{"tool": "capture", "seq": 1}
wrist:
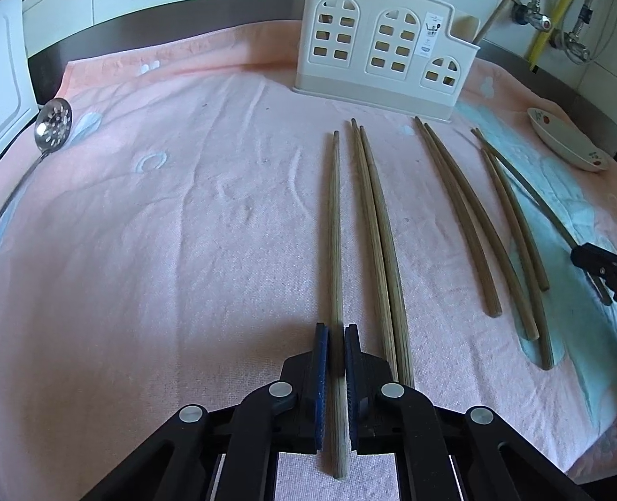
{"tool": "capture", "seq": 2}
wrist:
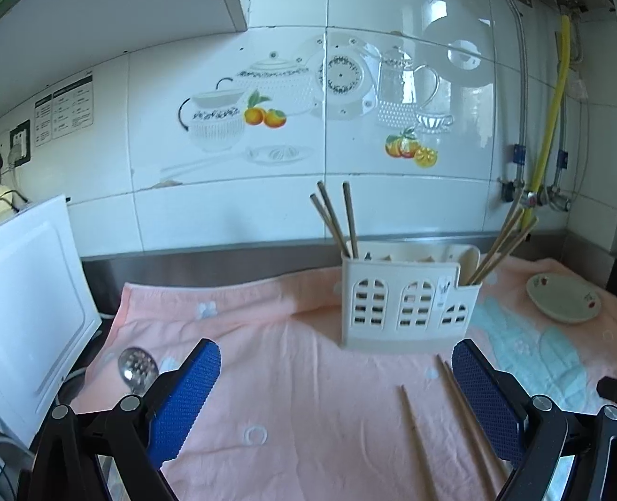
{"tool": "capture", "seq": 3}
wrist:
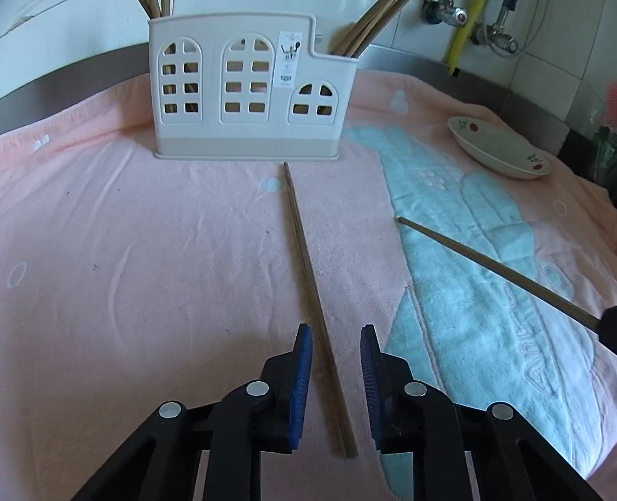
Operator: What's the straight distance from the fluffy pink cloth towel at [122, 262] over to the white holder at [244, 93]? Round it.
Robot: 0.17 m.
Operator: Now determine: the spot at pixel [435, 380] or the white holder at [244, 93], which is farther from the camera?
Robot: The white holder at [244, 93].
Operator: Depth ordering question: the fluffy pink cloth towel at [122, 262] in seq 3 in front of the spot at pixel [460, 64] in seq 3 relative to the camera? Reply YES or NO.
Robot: YES.
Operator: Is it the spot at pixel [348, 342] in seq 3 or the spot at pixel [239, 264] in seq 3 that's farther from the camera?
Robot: The spot at pixel [239, 264] in seq 3.
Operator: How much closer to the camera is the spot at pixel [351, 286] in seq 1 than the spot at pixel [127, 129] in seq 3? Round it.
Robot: 0.15 m.
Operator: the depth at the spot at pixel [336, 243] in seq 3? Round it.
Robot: 0.20 m.
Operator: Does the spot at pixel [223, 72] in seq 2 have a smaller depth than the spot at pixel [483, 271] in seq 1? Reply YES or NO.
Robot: NO.
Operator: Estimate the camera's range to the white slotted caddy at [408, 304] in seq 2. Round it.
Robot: 0.35 m.
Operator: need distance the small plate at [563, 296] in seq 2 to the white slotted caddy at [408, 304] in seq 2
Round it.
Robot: 0.42 m.
